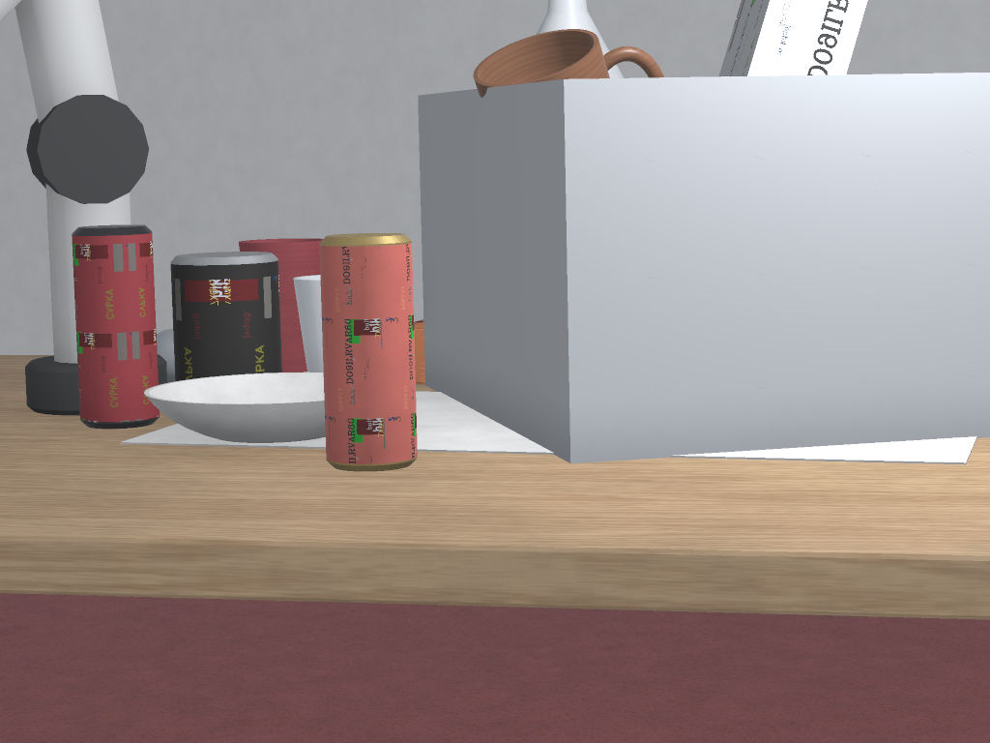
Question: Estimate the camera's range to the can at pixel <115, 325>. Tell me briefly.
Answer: The can at pixel <115, 325> has a depth from the camera of 4.5 ft.

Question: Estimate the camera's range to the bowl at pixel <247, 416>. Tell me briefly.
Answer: The bowl at pixel <247, 416> has a depth from the camera of 4.1 ft.

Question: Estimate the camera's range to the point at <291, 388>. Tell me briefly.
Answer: The point at <291, 388> has a depth from the camera of 4.6 ft.

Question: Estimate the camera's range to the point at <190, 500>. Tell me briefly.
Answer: The point at <190, 500> has a depth from the camera of 3.6 ft.

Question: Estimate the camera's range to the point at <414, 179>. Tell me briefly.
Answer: The point at <414, 179> has a depth from the camera of 18.9 ft.

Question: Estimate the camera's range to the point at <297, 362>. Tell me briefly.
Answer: The point at <297, 362> has a depth from the camera of 5.2 ft.

